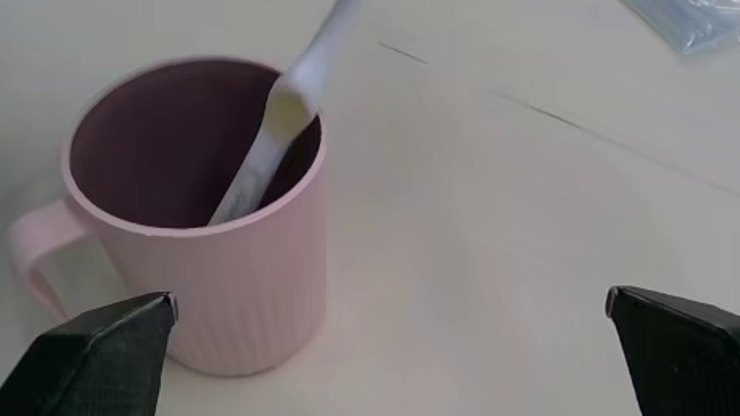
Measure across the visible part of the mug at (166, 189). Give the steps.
Physical size ~ 9.1 cm
Edge pixels: (68, 145), (325, 260)
Size in pixels = sqrt((325 - 68)**2 + (260 - 145)**2) = 282 px
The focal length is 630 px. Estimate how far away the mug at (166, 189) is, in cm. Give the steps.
Distance from the camera = focal length * physical size / size in pixels = 630 * 9.1 / 282 = 20.3 cm
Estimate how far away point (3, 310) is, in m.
0.271
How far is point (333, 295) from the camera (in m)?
0.277
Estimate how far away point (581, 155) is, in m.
0.335
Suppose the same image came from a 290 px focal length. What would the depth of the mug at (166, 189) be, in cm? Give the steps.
Distance from the camera = focal length * physical size / size in pixels = 290 * 9.1 / 282 = 9.4 cm
